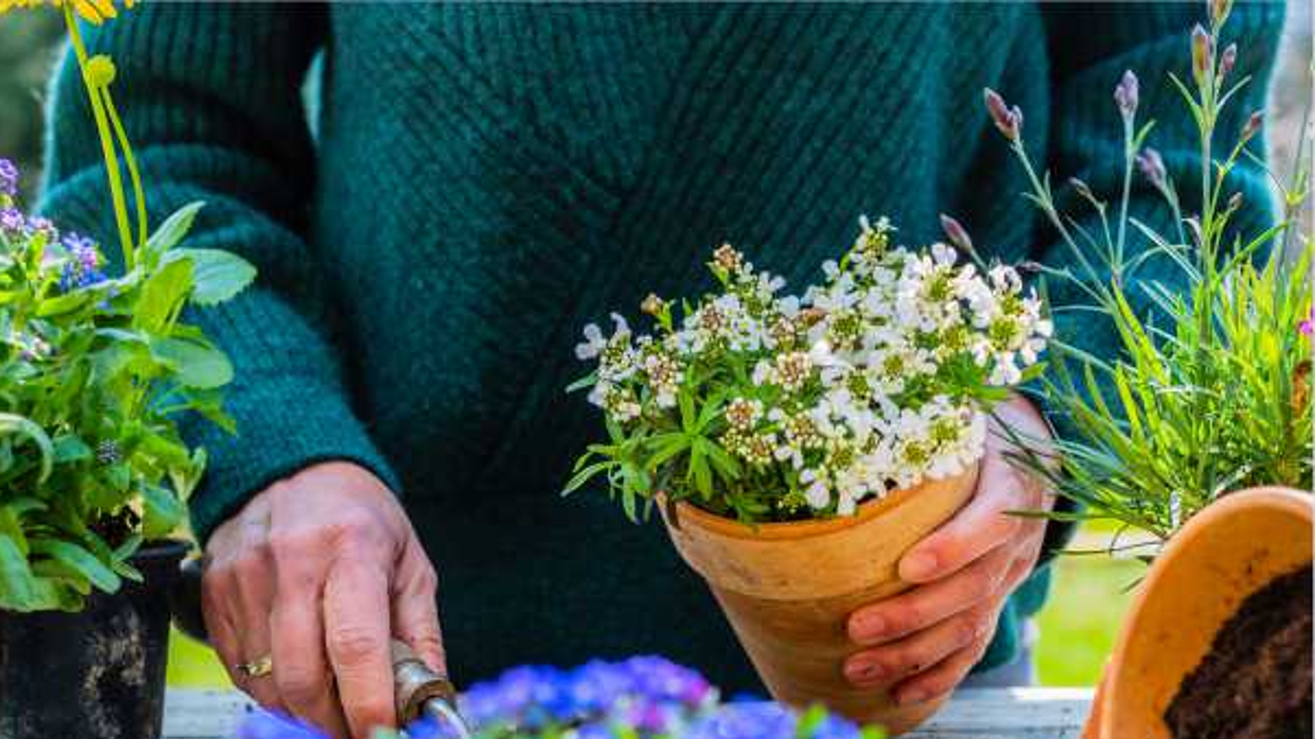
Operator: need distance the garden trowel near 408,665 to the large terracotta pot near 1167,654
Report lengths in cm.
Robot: 31.9 cm
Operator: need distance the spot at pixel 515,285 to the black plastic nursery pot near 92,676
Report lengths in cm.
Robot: 32.2 cm
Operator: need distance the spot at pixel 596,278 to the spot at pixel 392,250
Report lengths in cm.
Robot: 10.8 cm
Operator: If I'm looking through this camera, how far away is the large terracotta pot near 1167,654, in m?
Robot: 0.857 m
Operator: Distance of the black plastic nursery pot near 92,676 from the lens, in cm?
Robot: 102.8 cm
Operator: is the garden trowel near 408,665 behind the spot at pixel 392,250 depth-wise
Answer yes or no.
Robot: no
